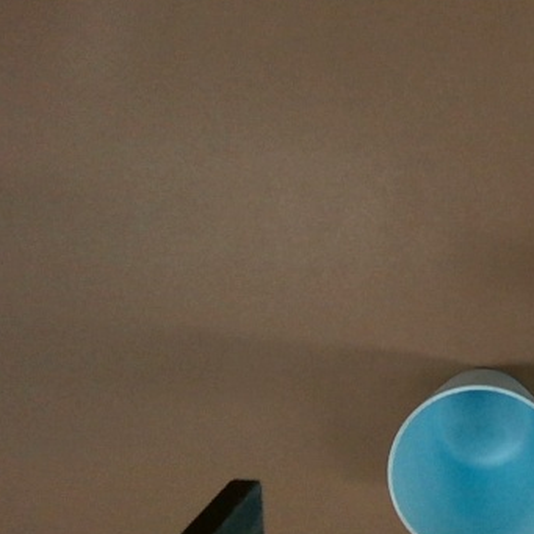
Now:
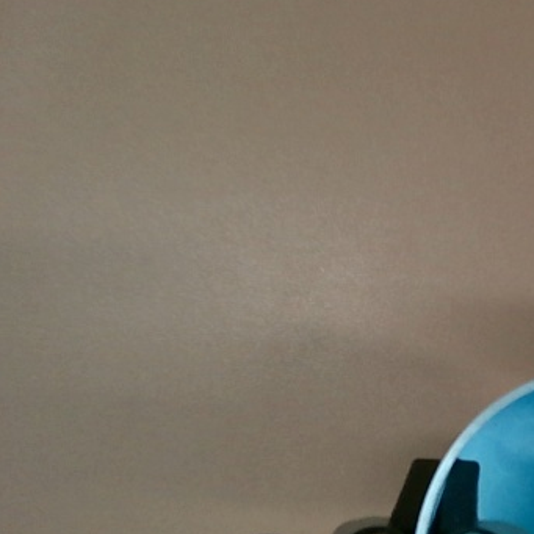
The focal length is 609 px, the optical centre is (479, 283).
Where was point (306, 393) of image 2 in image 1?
[337, 307]
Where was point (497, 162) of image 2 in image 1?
[482, 123]
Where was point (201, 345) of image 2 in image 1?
[254, 270]
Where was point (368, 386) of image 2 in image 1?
[385, 300]
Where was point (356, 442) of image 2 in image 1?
[376, 343]
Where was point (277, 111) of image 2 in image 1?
[306, 83]
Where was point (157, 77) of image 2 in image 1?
[208, 56]
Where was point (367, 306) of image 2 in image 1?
[382, 238]
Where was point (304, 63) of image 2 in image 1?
[326, 43]
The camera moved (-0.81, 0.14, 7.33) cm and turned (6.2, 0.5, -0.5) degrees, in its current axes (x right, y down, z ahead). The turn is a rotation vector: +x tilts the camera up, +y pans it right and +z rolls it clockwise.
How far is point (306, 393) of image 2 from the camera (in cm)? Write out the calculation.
In image 1: (337, 307)
Lens distortion: small
Without the rotation = (337, 307) rotated by (-6.2, -0.5, 0.5) degrees = (329, 372)
Disparity in x = 329 - 306 = 23 px
Pixels from centre = 329 - 479 = -150 px
Depth = (focal length * move right - pixels from centre * move ahead) / disparity = (609 * (-0.81) - (-150) * 7.33) / 23 = (-493.29 - (-1099.5)) / 23 = 606.21 / 23 = 26.4 cm
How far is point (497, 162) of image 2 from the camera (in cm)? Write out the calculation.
In image 1: (482, 123)
Lens distortion: small
Without the rotation = (482, 123) rotated by (-6.2, -0.5, 0.5) degrees = (478, 192)
Disparity in y = 192 - 162 = 30 px
Pixels from centre = 192 - 283 = -91 px
Depth = (focal length * move down - pixels from centre * move ahead) / disparity = (609 * 0.14 - (-91) * 7.33) / 30 = (85.26 - (-667.03)) / 30 = 752.29 / 30 = 25.1 cm
